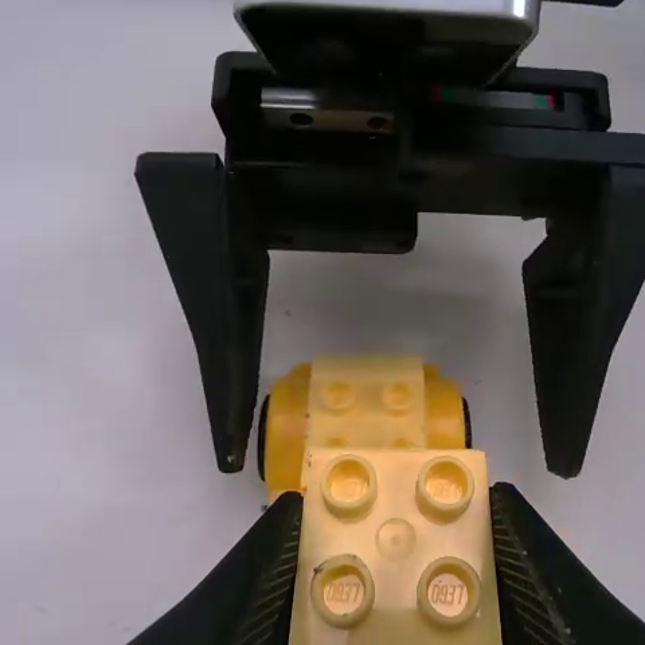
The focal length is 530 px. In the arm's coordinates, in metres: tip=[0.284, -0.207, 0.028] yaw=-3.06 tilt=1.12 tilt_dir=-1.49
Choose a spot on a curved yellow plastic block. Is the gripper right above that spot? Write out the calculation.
Curved yellow plastic block: at (397, 540)
Where the gripper would land: (397, 517)
Offset right in the image: about 0.000 m
Offset up in the image: about -0.006 m
Image right, in the arm's axes = (cos(yaw), sin(yaw)) = (cos(-3.06), sin(-3.06)) = (-0.997, -0.082)
Image up, in the arm's axes = (-sin(yaw), cos(yaw)) = (0.082, -0.997)
Move = offset right * image right + offset up * image up = 0.000 * (-0.997, -0.082) + (-0.006) * (0.082, -0.997) = (0.000, 0.006) m
Target = tip + move = (0.284, -0.207) + (0.000, 0.006) = (0.284, -0.201) m
Length of the move = sqrt(0.000^2 + 0.006^2) = 0.006 m
Lined up (within 0.02 m)? 0.006 < 0.02, so yes
